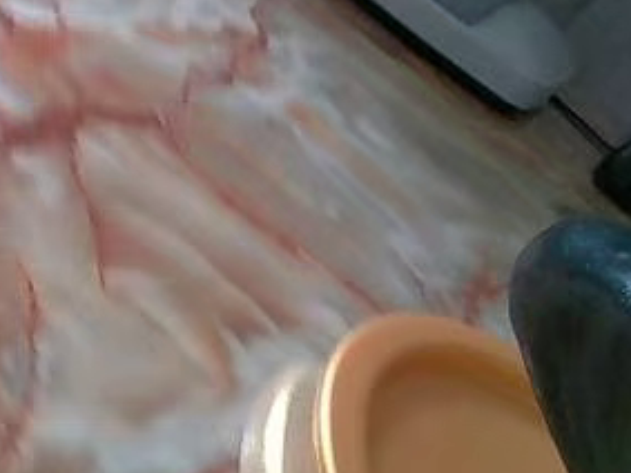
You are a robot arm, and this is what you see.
If you measured from the camera, would the spot at (3, 148) or the spot at (210, 88) be closer? Answer: The spot at (3, 148)
What's the distance from my viewpoint to the spot at (569, 431)? Use centimeters. No need to be exact. Spell it out. Answer: Ten centimetres
Taking 40 centimetres as the threshold, is the spot at (215, 422) beyond it from the camera? True or false? Answer: False
Need depth of the spot at (219, 7) from the camera. Use centimeters. No need to be exact. Spell it out. Answer: Forty-six centimetres
Let me know the depth of the spot at (489, 5). Use centimeters. No need to be exact. Spell it out. Answer: Sixty-six centimetres
